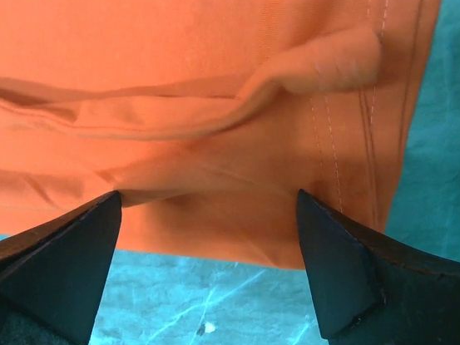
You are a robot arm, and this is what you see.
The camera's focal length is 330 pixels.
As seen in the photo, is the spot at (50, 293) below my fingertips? yes
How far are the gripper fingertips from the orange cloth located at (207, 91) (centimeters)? 5 cm
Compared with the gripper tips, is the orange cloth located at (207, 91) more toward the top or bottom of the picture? top
